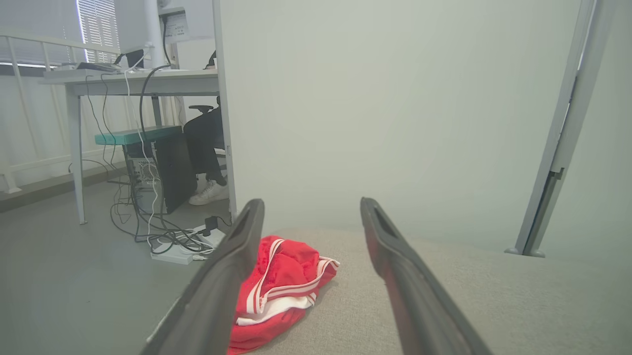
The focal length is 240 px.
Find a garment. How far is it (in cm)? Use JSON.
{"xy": [203, 128], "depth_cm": 168.7}
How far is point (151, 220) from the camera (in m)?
1.433
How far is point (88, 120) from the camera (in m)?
2.177
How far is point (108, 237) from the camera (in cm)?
126.5
